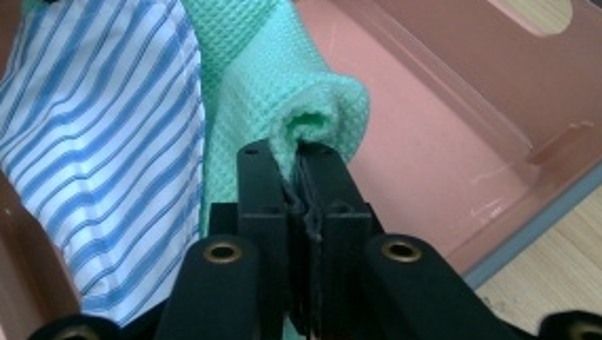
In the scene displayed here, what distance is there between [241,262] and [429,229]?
17.9 cm

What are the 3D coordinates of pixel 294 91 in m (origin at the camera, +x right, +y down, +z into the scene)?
(-0.002, -0.018, 0.103)

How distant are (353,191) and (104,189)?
9.6cm

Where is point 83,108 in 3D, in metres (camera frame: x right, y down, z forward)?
(-0.076, -0.021, 0.152)

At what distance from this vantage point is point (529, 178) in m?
0.249

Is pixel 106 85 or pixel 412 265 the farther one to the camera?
pixel 106 85

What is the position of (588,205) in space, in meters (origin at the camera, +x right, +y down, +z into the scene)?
(0.145, 0.018, 0.253)

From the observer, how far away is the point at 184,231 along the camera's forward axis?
0.122m

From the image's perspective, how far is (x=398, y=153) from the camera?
0.250 m

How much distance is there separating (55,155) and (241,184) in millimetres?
99

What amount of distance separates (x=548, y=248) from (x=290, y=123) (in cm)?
18.5

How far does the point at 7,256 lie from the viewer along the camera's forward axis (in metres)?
0.183

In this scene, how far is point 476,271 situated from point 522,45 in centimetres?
15.2

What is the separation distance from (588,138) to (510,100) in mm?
50

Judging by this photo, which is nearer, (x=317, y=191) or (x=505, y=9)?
(x=317, y=191)

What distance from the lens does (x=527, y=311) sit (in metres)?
0.223

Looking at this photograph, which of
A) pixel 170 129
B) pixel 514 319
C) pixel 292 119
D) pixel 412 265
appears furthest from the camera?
pixel 514 319

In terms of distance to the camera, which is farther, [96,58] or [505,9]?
[505,9]

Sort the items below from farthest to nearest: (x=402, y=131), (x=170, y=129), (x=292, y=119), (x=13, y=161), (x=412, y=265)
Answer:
(x=402, y=131), (x=13, y=161), (x=170, y=129), (x=292, y=119), (x=412, y=265)

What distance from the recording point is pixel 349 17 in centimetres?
29.3

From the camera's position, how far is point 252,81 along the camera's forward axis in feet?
0.378

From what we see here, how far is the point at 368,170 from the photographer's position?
243 mm

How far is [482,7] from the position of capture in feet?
0.807
